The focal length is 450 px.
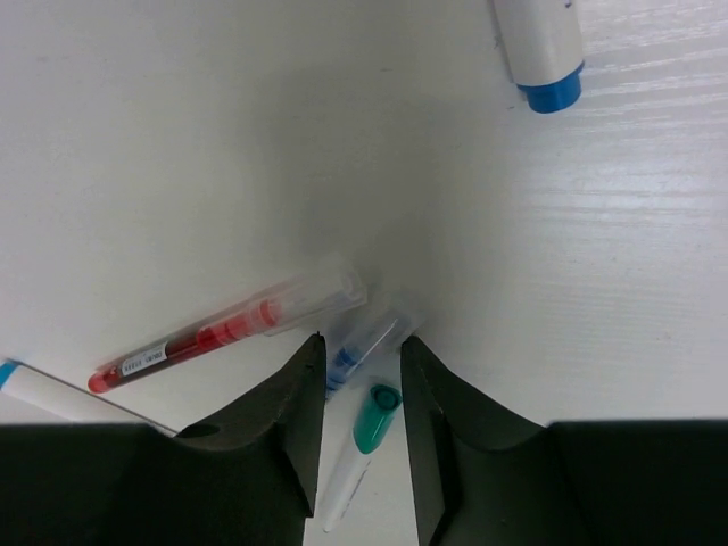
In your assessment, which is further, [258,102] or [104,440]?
[258,102]

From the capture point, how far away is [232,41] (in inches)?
3.83

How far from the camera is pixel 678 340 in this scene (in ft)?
0.413

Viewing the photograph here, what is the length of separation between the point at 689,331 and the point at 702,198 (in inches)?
1.68

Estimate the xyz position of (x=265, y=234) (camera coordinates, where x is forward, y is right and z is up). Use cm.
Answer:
(13.0, -3.1, 1.3)

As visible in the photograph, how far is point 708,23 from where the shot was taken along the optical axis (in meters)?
0.080

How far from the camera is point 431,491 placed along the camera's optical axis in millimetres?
83

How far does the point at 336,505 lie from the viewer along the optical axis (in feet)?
0.769

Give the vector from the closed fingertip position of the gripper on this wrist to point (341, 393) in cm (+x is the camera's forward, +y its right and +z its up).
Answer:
(2.2, -0.9, -2.2)

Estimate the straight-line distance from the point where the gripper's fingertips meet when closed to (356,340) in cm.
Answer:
0.3

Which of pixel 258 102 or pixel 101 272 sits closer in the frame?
pixel 258 102

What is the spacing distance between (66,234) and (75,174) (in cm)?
2.7

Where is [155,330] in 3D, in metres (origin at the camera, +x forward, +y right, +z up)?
(0.168, -0.082, -0.020)

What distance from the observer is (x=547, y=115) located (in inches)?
3.74

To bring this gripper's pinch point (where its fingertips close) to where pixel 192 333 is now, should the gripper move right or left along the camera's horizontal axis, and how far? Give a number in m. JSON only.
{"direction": "left", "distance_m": 0.063}

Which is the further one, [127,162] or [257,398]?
[127,162]

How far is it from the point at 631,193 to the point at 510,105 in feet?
0.117

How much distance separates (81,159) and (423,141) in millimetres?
97

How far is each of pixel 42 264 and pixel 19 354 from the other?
2.79 inches

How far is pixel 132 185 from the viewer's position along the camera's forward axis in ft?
0.418

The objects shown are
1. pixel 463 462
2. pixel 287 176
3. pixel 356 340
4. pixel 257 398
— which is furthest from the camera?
pixel 356 340

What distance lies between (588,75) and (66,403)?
24.4 cm

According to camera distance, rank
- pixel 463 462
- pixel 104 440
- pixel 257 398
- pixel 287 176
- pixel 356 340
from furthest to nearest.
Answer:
pixel 356 340 > pixel 287 176 > pixel 257 398 > pixel 463 462 > pixel 104 440

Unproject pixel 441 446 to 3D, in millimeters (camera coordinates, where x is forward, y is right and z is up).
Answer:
(72, 11, -27)

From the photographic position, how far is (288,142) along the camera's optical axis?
0.361 feet

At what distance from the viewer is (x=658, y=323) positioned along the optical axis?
4.86 inches

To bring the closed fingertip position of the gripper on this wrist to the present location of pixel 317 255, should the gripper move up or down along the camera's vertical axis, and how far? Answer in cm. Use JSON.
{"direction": "up", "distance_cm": 2.8}
